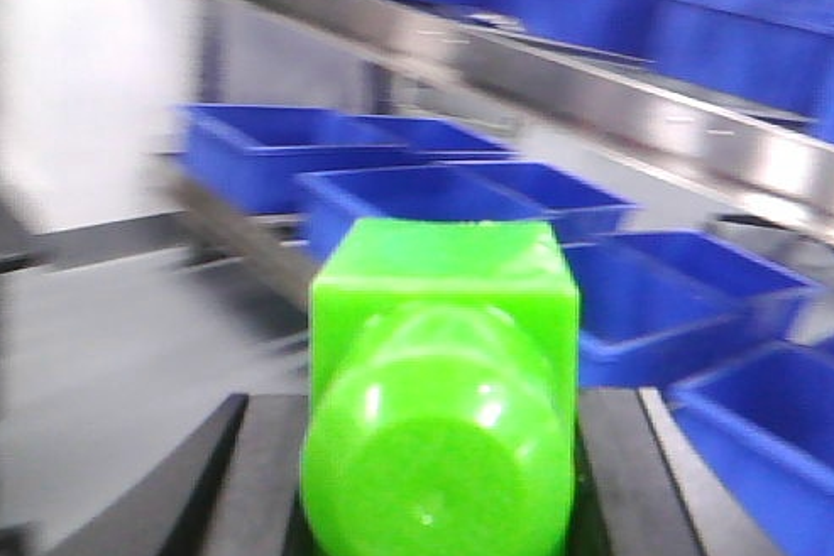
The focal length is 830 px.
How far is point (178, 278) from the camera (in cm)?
226.1
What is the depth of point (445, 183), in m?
1.957
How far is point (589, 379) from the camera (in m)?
1.292
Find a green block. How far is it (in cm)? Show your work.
Position in the image: (442, 330)
Edge pixels: (307, 433), (574, 439)
Size in pixels = √((574 - 307)² + (439 - 433)²) = 267 px
True size ≈ 2.8 cm
Distance = focal length × true size / size in pixels = 830 × 2.8 / 267 = 8.7 cm
